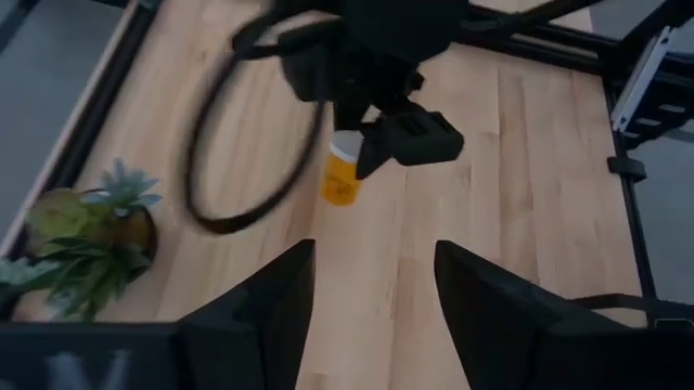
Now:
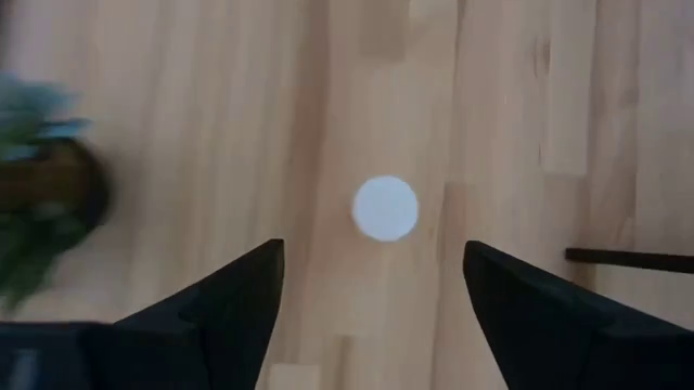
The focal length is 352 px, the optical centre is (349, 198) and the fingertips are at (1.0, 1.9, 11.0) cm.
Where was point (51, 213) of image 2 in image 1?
[132, 250]
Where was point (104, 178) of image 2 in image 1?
[156, 238]
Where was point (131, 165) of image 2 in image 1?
[172, 232]
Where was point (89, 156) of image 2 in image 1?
[152, 221]
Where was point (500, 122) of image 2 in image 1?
[438, 217]
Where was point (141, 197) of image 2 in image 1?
[176, 256]
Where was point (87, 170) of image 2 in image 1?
[149, 229]
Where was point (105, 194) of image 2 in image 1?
[155, 248]
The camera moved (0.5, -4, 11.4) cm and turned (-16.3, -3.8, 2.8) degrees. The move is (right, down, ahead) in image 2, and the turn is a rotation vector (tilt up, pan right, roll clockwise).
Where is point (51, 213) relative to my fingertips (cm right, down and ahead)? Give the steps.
In image 1: (132, 250)
Lens distortion: small
With the camera's turn undone = (132, 250) rotated by (16.3, 3.8, -2.8) degrees = (164, 159)
Disparity in x = 164 - 51 = 113 px
Pixels from centre = 164 - 349 = -185 px
Depth = (focal length · move right - pixels from centre · move ahead) / disparity = (352 · 0.5 - (-185) · 11.4) / 113 = (176 - (-2109)) / 113 = 2285 / 113 = 20.2 cm
Right of the camera ≈ -17.3 cm
Down from the camera ≈ 0.9 cm
Offset = (right, down, depth) - fingertips = (-17.3, 0.9, 20.2) - (1.0, 1.9, 11.0) = (-18.3, -1.0, 9.2) cm
Between the fingers? no
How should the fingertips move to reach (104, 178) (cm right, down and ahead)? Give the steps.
In image 1: (156, 238)
Lens distortion: small
With the camera's turn undone = (156, 238) rotated by (16.3, 3.8, -2.8) degrees = (184, 146)
Disparity in x = 184 - 104 = 80 px
Pixels from centre = 184 - 349 = -165 px
Depth = (focal length · move right - pixels from centre · move ahead) / disparity = (352 · 0.5 - (-165) · 11.4) / 80 = (176 - (-1881)) / 80 = 2057 / 80 = 25.7 cm
Right of the camera ≈ -18.1 cm
Down from the camera ≈ -1.5 cm
Offset = (right, down, depth) - fingertips = (-18.1, -1.5, 25.7) - (1.0, 1.9, 11.0) = (-19.1, -3.4, 14.7) cm
Between the fingers? no
